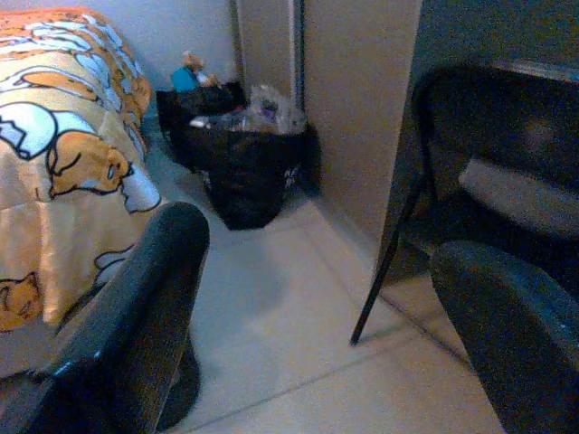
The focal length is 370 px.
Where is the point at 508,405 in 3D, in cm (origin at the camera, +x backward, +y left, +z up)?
(-7.6, -4.4, -3.9)

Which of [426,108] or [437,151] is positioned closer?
[426,108]

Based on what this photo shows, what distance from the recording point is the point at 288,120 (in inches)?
51.43

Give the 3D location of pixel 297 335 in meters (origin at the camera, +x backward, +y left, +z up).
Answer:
(-0.986, -0.010, -0.315)

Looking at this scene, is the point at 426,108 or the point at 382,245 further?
the point at 382,245

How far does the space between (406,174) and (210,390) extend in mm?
683

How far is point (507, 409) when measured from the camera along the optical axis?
0.077 meters

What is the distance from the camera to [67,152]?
65.6 cm

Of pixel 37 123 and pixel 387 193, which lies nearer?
pixel 37 123

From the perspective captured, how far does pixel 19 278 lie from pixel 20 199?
0.505ft

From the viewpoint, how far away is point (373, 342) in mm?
969

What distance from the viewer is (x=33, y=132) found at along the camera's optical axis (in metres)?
0.636

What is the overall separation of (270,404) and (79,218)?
0.570 meters

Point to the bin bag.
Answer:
(241,168)

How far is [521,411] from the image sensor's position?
72 millimetres

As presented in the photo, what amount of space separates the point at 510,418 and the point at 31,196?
2.487 feet

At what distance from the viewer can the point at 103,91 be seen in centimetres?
94.4

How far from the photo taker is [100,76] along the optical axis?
40.29 inches
